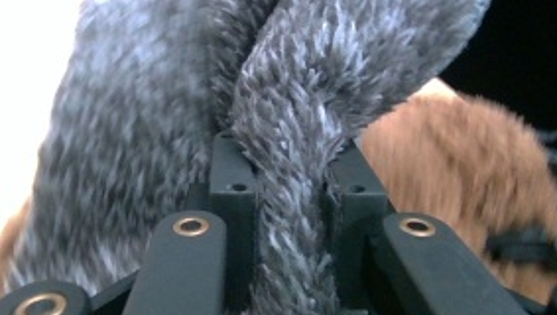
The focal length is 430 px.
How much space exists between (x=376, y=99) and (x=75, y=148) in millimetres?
82

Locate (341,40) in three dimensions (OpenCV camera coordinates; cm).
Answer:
(1.4, -2.6, 9.6)

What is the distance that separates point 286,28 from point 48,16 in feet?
1.041

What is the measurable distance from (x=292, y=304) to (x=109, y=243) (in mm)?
59

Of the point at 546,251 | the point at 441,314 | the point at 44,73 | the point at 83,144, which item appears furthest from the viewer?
the point at 44,73

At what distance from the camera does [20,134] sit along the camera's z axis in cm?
25.3

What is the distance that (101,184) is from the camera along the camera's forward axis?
11.8 centimetres

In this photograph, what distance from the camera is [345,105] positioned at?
9.9 centimetres

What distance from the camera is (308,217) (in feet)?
0.292

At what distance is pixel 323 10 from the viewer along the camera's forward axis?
3.83 inches

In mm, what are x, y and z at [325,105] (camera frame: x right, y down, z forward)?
(10, -12, 97)

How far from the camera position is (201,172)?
121mm

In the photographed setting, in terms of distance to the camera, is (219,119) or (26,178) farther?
(26,178)

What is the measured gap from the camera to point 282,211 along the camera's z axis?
0.290 feet

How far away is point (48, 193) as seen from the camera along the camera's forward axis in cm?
11.1

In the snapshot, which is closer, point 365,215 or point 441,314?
point 441,314

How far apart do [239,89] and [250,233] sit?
3.5 cm

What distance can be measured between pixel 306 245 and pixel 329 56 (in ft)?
0.137

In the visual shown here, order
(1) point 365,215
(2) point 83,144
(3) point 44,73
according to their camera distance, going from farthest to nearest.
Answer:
(3) point 44,73 → (2) point 83,144 → (1) point 365,215

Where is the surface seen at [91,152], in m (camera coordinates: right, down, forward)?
(-0.053, -0.001, 0.118)

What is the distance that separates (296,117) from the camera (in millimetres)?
94

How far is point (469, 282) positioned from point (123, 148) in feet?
0.312

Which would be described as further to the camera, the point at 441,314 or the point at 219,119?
the point at 219,119
